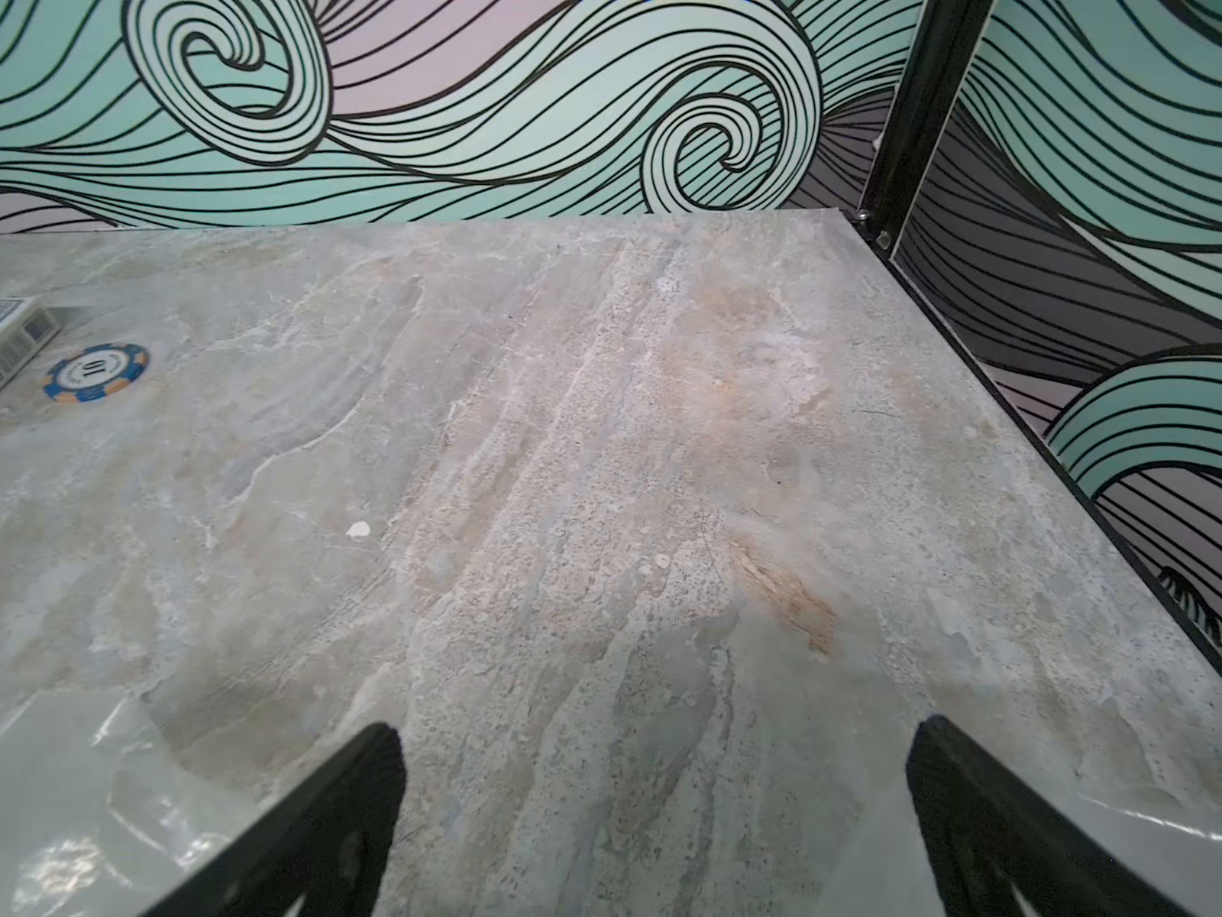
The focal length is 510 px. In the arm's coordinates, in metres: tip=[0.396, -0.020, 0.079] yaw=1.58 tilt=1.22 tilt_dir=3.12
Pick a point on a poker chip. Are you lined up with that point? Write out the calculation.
Poker chip: pixel (97, 372)
Where the gripper would land if it went straight down: (626, 828)
Offset right in the image ~ -0.260 m
Offset up in the image ~ 0.165 m
Image right, in the arm's axes = (cos(yaw), sin(yaw)) = (cos(1.58), sin(1.58)) = (-0.009, 1.000)
Image up, in the arm's axes = (-sin(yaw), cos(yaw)) = (-1.000, -0.009)
Move = offset right * image right + offset up * image up = -0.260 * (-0.009, 1.000) + 0.165 * (-1.000, -0.009) = (-0.163, -0.261) m
New position = tip + move = (0.396, -0.020) + (-0.163, -0.261) = (0.233, -0.281) m
Distance to move = sqrt((-0.163)**2 + (-0.261)**2) = 0.308 m
Lined up (within 0.02 m)? 0.308 >= 0.02, so no
